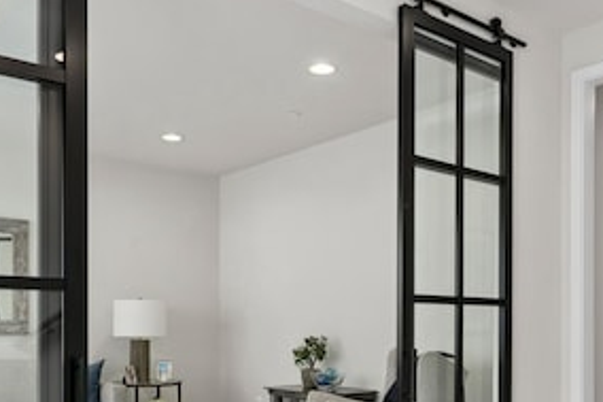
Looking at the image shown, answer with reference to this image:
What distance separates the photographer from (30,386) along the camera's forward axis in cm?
204

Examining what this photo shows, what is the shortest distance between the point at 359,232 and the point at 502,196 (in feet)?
8.56

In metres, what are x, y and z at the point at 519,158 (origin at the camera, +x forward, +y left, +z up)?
(3.69, -1.13, 0.21)

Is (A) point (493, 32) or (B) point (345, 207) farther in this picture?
(B) point (345, 207)

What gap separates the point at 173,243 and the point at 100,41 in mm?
3456

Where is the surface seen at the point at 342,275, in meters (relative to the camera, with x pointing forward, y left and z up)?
(6.23, -0.37, -0.67)

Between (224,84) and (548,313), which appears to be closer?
(548,313)

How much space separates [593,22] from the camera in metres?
3.84

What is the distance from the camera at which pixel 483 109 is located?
11.7 ft

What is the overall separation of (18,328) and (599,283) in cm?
352

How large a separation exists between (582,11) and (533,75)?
38 centimetres

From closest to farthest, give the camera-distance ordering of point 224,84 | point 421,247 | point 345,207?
1. point 421,247
2. point 224,84
3. point 345,207

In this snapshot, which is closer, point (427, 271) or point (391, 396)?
point (427, 271)

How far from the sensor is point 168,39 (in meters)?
4.15

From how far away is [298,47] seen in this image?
13.9ft

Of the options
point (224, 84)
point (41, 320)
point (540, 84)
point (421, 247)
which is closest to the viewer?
point (41, 320)

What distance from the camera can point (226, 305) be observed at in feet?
24.9

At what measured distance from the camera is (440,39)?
3.37 m

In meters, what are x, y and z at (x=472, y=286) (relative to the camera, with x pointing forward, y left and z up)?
(3.40, -0.84, -0.42)

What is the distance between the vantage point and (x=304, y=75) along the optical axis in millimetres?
4730

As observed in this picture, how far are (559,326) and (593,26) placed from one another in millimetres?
1612

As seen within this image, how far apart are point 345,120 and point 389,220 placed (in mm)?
882

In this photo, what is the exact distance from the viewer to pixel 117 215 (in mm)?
6996
